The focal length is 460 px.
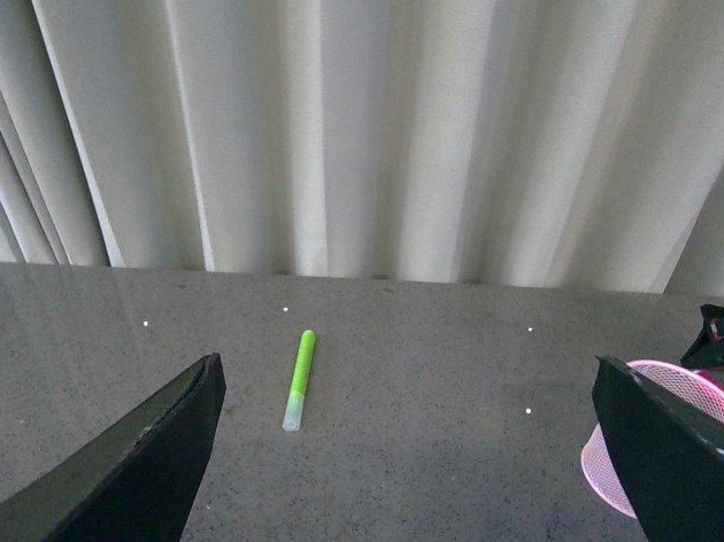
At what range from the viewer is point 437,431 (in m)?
0.433

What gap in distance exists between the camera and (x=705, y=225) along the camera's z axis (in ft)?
2.086

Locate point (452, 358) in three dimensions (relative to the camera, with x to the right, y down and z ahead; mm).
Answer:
(103, 100, 521)

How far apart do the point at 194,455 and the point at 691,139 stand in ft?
2.171

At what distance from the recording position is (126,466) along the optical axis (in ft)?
0.216

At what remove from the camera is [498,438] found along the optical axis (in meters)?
0.430

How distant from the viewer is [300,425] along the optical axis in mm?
431

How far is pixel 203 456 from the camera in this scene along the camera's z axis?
0.298 ft

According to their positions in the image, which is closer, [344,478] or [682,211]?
[344,478]

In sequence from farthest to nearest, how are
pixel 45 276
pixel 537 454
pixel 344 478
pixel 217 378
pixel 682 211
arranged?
pixel 45 276, pixel 682 211, pixel 537 454, pixel 344 478, pixel 217 378

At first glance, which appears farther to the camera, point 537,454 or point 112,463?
point 537,454

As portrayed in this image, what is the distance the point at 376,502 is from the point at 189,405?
0.334 meters

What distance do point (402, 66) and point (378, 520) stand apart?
0.461m

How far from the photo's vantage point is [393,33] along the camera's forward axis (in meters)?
0.502

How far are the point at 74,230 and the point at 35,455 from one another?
1.111ft

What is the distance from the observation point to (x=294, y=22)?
0.494 meters

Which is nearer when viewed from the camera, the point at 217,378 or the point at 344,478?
the point at 217,378

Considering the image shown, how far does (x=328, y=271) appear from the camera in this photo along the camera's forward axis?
2.137 feet

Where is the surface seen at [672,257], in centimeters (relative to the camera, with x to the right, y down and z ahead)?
(43.7, -1.8, 63.9)

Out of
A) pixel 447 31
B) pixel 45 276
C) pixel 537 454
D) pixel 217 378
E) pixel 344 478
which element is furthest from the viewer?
pixel 45 276

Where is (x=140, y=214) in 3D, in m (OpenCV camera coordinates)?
(-0.305, -0.078, 0.632)

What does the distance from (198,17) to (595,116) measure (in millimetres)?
452

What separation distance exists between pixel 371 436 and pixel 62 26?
528 millimetres
